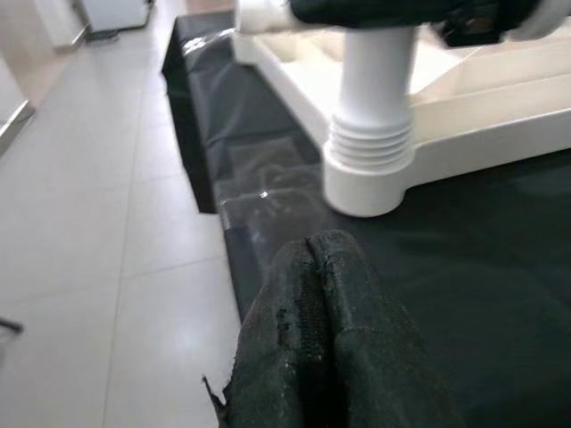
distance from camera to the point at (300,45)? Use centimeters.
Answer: 41.4 cm.
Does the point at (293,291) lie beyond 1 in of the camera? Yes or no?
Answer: Yes.
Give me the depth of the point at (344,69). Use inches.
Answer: 7.7 in.
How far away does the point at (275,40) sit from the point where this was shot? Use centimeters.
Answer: 41.8 cm.
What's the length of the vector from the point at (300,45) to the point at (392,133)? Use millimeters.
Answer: 263 mm.
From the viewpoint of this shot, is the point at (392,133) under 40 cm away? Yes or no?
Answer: Yes.
